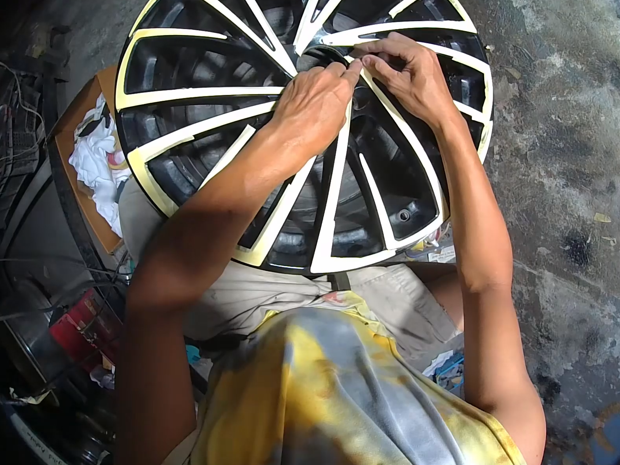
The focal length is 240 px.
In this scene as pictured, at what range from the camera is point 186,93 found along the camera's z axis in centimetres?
21.3

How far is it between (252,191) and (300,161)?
53mm

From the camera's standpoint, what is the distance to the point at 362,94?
31.9 centimetres

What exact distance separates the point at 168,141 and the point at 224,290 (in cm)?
21.2

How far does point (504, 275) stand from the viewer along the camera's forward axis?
0.765 ft

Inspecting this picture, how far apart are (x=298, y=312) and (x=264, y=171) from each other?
9.74 inches

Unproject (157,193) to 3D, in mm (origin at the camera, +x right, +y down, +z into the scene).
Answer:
(-174, -42, 234)

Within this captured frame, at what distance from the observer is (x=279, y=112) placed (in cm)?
21.7

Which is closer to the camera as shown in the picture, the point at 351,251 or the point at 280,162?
the point at 280,162

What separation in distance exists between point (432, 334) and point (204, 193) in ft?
1.447

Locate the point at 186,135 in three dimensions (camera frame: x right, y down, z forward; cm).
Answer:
(-14.0, -10.6, 23.1)

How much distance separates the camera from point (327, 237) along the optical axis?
289 millimetres

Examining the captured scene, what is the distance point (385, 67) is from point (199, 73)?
0.394 metres

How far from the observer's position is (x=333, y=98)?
0.215m

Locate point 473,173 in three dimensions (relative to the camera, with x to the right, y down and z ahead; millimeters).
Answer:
(187, -68, 228)

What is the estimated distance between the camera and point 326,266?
0.294m

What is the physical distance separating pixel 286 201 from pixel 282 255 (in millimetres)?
69

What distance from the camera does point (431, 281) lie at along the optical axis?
424mm

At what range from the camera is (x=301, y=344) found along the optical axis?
0.968 feet
